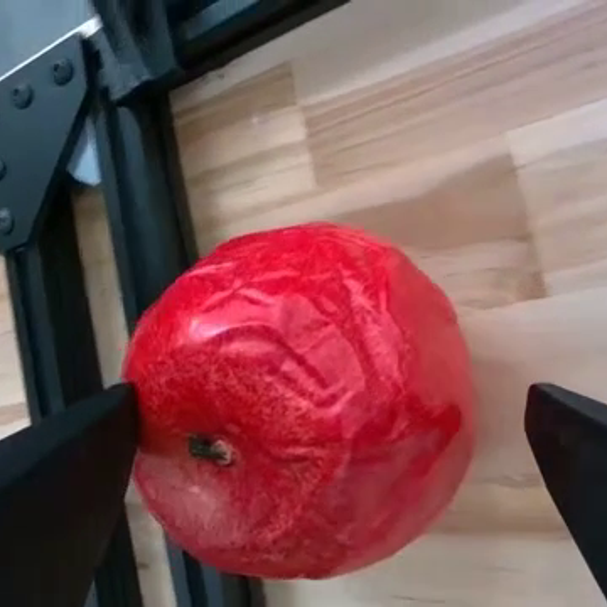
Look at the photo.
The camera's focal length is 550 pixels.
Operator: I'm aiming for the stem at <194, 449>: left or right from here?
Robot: left
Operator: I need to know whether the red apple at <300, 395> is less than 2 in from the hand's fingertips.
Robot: yes
